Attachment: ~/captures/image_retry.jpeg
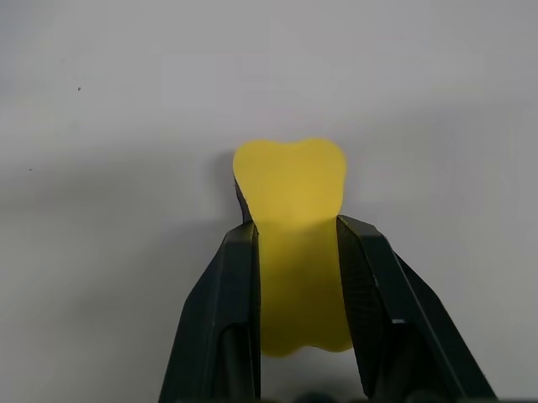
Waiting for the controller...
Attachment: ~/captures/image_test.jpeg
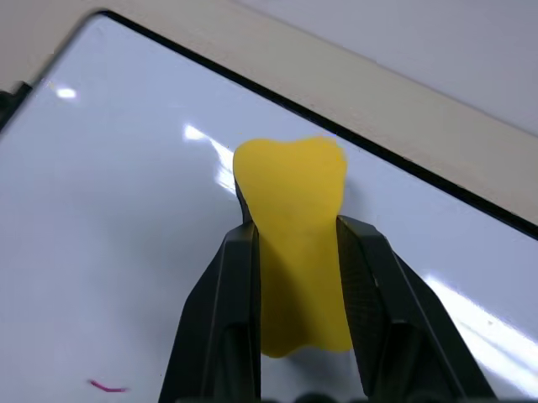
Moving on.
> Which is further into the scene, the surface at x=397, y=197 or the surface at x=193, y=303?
surface at x=397, y=197
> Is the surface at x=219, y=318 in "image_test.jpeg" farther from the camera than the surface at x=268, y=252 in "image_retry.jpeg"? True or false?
false
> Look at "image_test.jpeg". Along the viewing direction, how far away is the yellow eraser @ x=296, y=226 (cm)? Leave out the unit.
9.8
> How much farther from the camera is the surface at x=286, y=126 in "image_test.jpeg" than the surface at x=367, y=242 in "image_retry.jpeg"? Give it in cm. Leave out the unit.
7.1
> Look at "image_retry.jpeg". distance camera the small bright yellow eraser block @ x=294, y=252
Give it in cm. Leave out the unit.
9.3
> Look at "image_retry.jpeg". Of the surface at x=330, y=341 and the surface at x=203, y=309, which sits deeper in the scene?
surface at x=330, y=341
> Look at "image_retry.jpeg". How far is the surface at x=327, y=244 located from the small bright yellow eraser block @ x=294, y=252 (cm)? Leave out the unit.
1.0
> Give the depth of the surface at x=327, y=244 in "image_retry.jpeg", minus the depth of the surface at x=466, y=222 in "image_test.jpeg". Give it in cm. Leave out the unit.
-2.9
